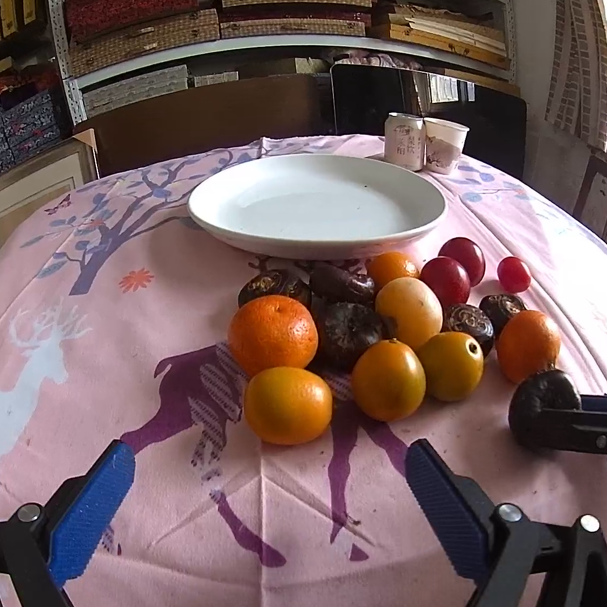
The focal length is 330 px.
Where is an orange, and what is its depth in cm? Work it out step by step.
Location: (272, 333)
Opposite edges: (228, 341), (315, 326)
Span in the image = sqrt((315 - 228)^2 + (341 - 326)^2) = 88 px
True span: about 4.5 cm
Distance from the camera = focal length * true span / span in the image = 330 * 4.5 / 88 = 16.9 cm
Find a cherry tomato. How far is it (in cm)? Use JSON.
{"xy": [514, 274], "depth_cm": 20.6}
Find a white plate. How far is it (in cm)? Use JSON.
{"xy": [295, 207], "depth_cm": 32.0}
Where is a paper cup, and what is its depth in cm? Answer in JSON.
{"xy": [445, 136], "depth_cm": 36.1}
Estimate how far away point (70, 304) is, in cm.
25.2
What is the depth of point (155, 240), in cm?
30.9
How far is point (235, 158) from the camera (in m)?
0.48
